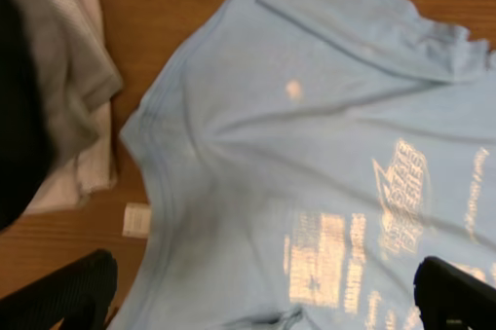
1. Where the black garment at pixel (4, 153) currently is, that's where the white label at pixel (137, 211) should go; what's the move in the camera's left/right, up/down and forward/back directions?
41 mm to the left, then 52 mm up, then 97 mm back
2. In the camera's frame, what displacement brings the black garment at pixel (4, 153) to where the T-shirt at pixel (352, 145) is? Give left/right, up/down and forward/back.
241 mm to the right, then 8 mm up, then 117 mm forward
3. Hey, can you tell me if the white label is narrower than 10 mm? (Y/N)
N
